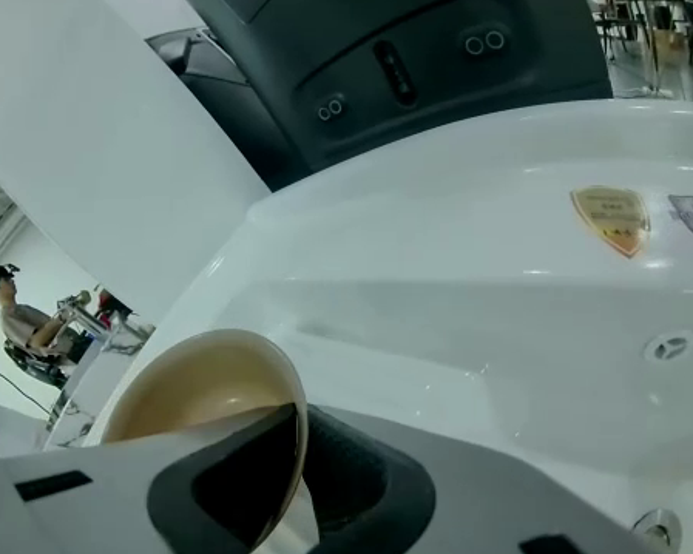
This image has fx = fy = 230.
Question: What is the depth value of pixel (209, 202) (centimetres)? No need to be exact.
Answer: 25 centimetres

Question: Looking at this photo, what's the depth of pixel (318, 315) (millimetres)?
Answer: 160 millimetres

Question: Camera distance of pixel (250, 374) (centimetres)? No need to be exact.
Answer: 12 centimetres

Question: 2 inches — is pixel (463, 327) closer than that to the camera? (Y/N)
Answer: N

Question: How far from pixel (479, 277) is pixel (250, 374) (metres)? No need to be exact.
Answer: 0.13 metres

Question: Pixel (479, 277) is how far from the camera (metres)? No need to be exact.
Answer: 0.10 metres

